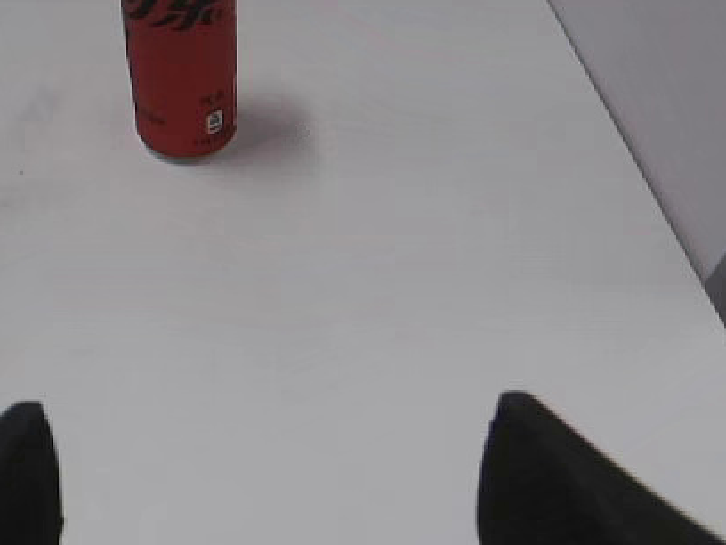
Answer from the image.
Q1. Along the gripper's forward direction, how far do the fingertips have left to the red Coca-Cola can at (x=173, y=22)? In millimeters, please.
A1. 325

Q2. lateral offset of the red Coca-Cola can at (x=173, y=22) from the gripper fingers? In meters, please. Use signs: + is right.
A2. -0.042

